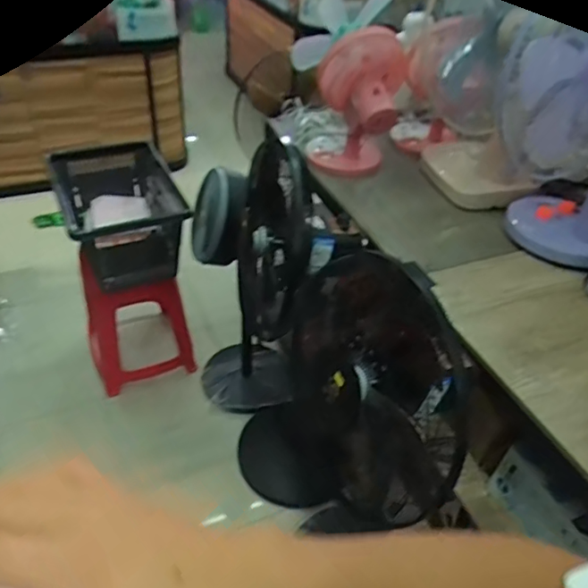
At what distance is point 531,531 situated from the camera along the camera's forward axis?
1.019 m

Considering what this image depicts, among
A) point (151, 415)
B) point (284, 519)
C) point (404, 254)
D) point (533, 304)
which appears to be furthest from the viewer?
point (151, 415)

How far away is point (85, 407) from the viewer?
1.972 meters

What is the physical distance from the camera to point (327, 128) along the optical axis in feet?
5.073

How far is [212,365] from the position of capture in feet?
6.786

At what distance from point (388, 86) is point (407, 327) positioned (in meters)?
0.659

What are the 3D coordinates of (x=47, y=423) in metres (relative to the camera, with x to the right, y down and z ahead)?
(-0.891, 0.467, 1.939)

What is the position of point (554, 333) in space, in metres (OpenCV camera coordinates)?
(0.473, 0.072, 0.972)

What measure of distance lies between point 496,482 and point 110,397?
4.630ft

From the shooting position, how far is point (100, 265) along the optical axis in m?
1.501

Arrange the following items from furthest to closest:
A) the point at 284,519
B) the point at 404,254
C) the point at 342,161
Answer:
the point at 284,519, the point at 342,161, the point at 404,254

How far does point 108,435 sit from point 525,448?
1.518 m

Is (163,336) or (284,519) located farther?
(163,336)

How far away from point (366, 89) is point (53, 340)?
1.496m

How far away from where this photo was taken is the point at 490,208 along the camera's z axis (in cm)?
129.8

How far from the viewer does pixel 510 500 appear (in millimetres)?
1060

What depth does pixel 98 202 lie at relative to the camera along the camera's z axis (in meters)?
1.803

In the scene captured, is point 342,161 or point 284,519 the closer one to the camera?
point 342,161

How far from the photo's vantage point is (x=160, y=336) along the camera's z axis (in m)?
2.249

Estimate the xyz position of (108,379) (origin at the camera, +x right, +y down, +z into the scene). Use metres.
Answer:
(-0.689, 0.317, 1.991)

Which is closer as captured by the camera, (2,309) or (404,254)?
(404,254)

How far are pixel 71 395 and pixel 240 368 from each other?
62.5 cm

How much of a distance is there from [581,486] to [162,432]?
1.494 m
